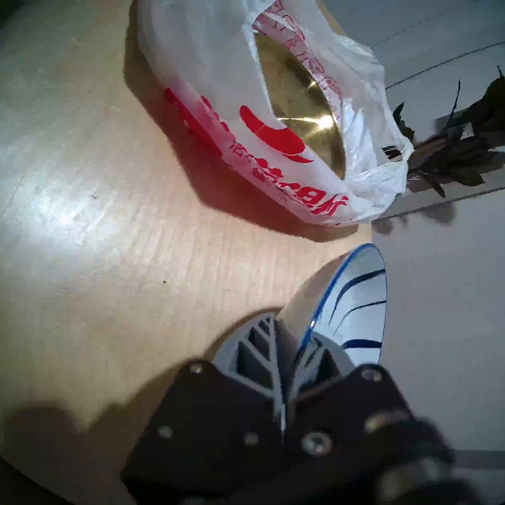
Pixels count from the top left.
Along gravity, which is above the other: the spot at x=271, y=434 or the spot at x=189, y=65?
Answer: The spot at x=271, y=434.
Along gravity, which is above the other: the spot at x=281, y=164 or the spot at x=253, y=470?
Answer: The spot at x=253, y=470.
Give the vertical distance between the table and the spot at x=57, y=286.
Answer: 0 millimeters.
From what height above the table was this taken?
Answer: 173 millimeters.
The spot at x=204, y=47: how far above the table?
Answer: 67 millimeters.
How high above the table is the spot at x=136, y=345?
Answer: 0 millimeters.
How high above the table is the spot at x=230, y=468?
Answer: 127 millimeters.
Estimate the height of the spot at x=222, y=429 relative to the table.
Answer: 118 millimeters.
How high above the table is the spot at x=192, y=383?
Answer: 101 millimeters.
